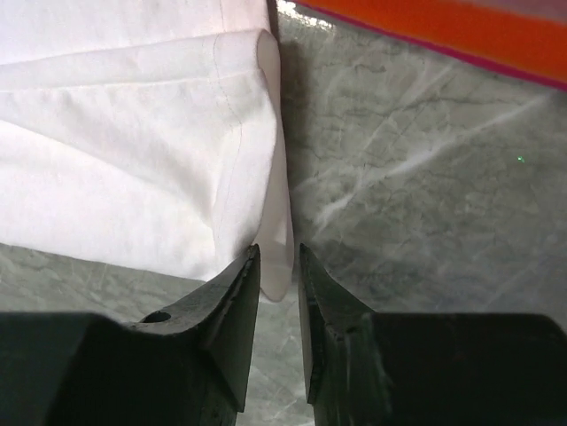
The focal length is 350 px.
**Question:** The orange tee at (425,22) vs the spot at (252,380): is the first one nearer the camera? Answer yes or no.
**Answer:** Yes

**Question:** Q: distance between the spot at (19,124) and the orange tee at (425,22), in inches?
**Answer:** Approximately 8.4 inches

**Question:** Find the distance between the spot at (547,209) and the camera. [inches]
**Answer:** Approximately 4.7 inches

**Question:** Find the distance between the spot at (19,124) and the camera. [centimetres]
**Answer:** Approximately 19.3 centimetres

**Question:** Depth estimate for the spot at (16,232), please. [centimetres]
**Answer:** Approximately 22.3 centimetres

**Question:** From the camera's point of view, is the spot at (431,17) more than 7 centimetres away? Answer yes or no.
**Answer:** Yes

